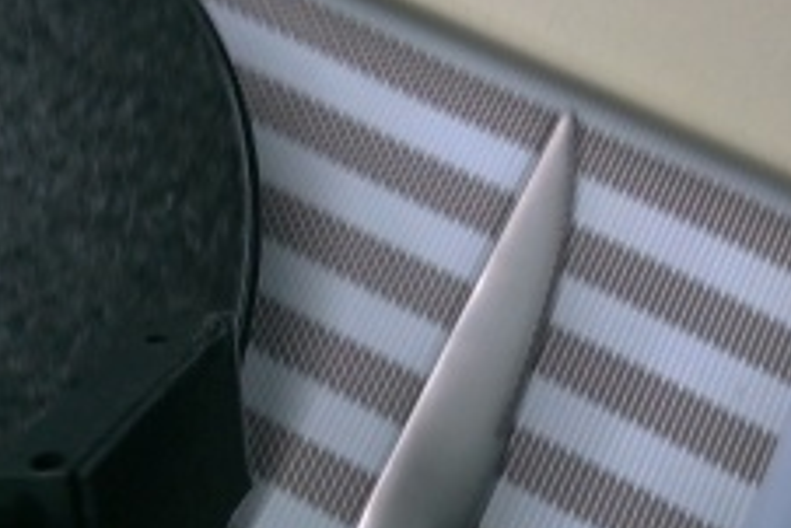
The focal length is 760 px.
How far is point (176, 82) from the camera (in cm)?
16.9
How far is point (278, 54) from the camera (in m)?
0.185
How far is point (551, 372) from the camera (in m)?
0.167
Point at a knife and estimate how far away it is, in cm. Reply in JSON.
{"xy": [474, 382], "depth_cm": 16.5}
